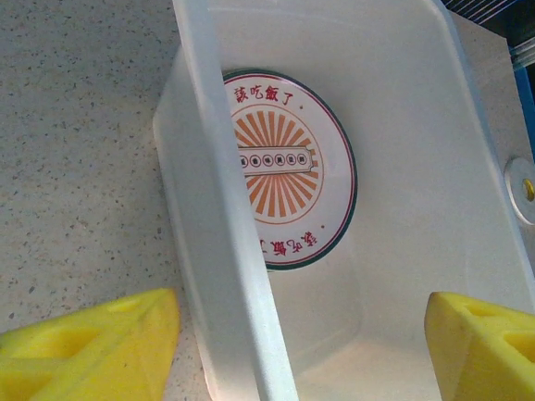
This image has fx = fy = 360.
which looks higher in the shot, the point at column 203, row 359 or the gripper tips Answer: the gripper tips
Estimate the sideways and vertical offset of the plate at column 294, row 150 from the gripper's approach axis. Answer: left by 7 millimetres / down by 61 millimetres
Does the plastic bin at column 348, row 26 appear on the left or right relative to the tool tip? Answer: right
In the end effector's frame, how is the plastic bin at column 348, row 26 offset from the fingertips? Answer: right by 37 millimetres / up by 50 millimetres / forward by 257 millimetres
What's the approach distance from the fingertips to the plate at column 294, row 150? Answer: 253 millimetres
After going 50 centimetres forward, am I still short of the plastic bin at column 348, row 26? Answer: no
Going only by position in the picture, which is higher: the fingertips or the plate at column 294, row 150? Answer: the plate at column 294, row 150
